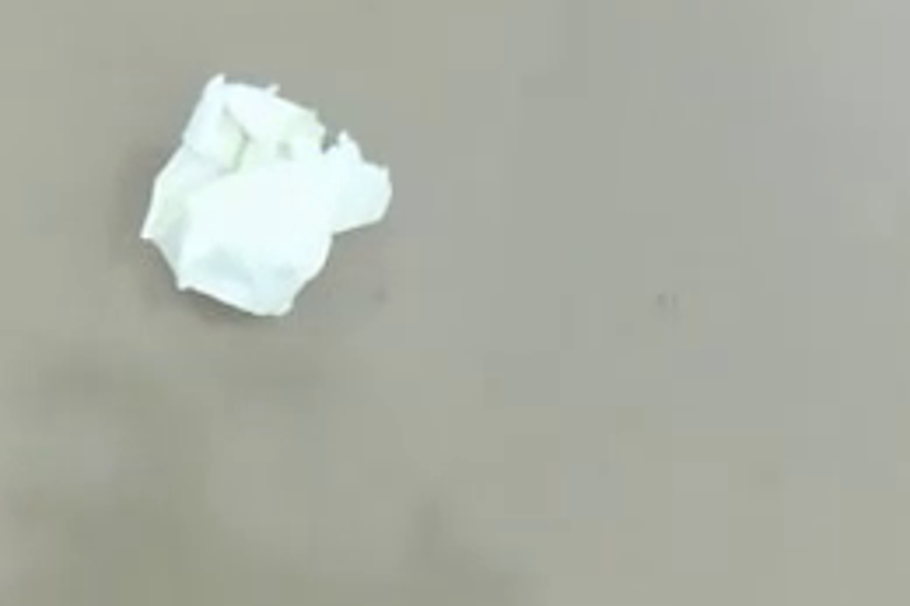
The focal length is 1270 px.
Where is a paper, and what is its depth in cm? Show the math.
Location: (246, 215)
Edges: (215, 298), (313, 116)
Apparent span = sqrt((313 - 215)^2 + (298 - 116)^2) = 207 px
True span: about 5.8 cm
Distance from the camera = focal length * true span / apparent span = 1270 * 5.8 / 207 = 35.6 cm
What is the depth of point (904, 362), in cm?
39.8
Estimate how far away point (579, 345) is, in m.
0.379
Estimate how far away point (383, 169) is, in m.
0.374
